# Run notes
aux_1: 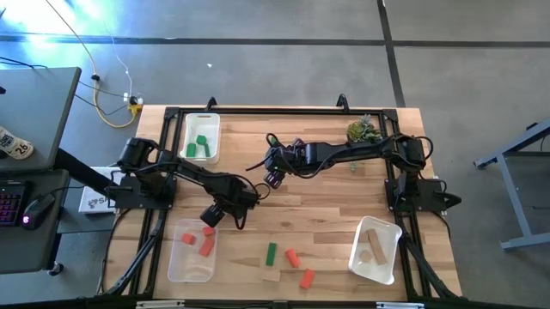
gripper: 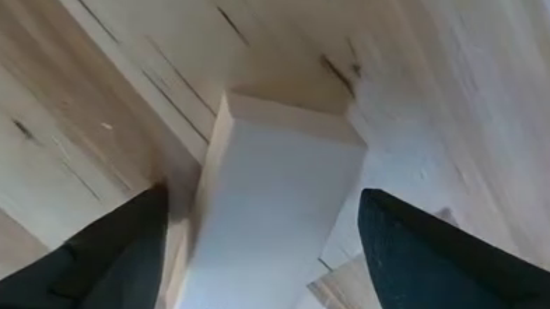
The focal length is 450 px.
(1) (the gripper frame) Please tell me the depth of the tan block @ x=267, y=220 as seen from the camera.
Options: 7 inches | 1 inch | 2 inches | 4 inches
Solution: 4 inches
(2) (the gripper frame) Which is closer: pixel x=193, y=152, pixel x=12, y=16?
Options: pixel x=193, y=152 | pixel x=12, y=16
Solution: pixel x=12, y=16
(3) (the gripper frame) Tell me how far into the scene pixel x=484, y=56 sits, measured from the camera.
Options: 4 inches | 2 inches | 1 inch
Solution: 4 inches
